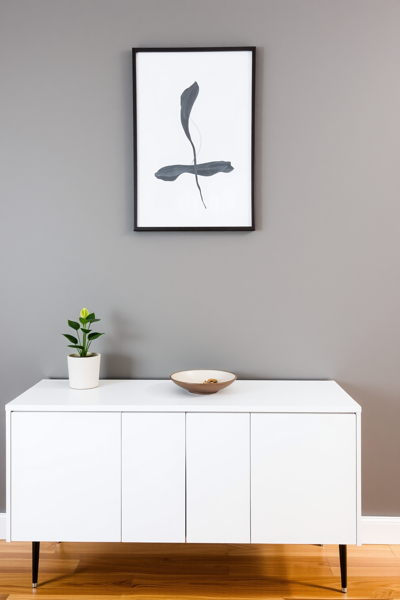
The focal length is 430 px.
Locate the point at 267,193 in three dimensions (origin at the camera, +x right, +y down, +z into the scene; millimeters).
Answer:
(292, -462, 1859)

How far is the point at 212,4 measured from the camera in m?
1.82

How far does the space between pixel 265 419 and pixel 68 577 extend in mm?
1001

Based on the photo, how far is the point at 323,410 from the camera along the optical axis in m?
1.52

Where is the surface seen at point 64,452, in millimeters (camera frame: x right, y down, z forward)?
(-490, 550, 1545)

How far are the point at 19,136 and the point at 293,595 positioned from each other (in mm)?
2155

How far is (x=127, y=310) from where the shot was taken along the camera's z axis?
1900 mm

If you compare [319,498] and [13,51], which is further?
[13,51]

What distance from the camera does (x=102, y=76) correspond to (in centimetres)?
185

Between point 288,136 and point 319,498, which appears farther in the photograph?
point 288,136

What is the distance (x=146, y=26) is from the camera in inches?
72.2

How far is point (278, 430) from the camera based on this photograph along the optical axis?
1529 mm

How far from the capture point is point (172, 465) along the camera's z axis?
154 centimetres

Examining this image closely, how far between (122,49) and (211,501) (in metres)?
1.87

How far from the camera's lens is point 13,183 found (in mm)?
1885

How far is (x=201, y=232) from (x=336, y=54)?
0.94 meters

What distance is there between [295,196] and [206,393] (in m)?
0.92

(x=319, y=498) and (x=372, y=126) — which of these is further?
(x=372, y=126)

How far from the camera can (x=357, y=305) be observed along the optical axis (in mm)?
1867

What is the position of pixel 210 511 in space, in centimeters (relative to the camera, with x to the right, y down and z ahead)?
(4, 76, 154)

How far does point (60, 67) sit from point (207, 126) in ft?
2.26
